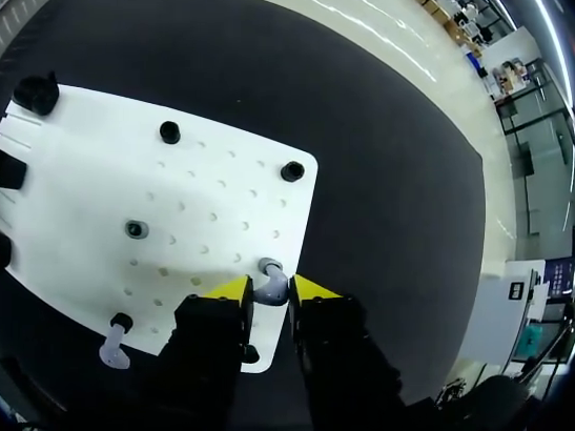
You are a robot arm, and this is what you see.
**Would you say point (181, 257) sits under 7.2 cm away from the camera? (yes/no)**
no

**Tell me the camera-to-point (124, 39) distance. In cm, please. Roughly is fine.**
10 cm

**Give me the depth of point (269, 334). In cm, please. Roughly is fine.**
13 cm

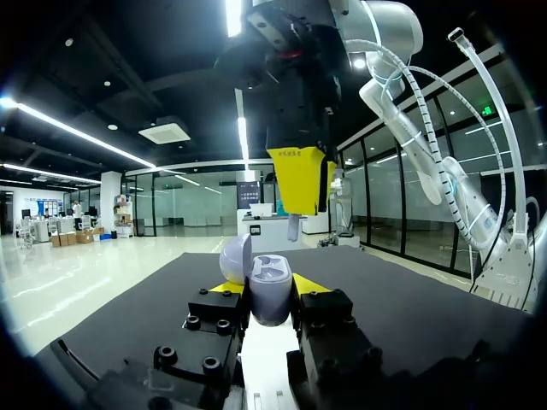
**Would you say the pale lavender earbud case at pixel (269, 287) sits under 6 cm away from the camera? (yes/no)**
no

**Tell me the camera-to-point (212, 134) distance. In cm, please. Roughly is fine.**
384 cm

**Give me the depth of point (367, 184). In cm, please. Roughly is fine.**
343 cm

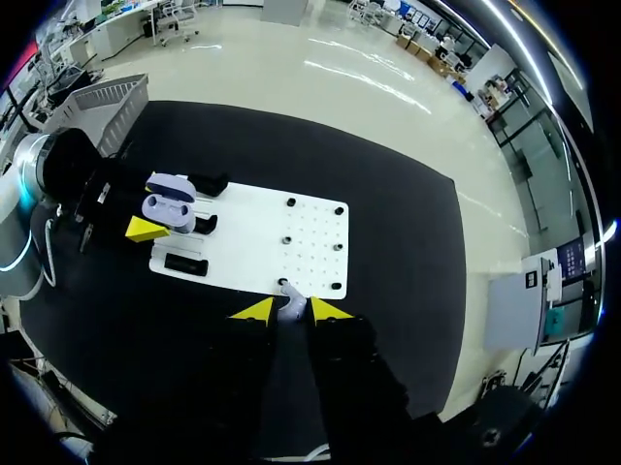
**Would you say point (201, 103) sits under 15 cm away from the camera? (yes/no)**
no

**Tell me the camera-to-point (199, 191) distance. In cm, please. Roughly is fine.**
27 cm

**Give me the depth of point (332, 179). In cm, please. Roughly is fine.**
36 cm

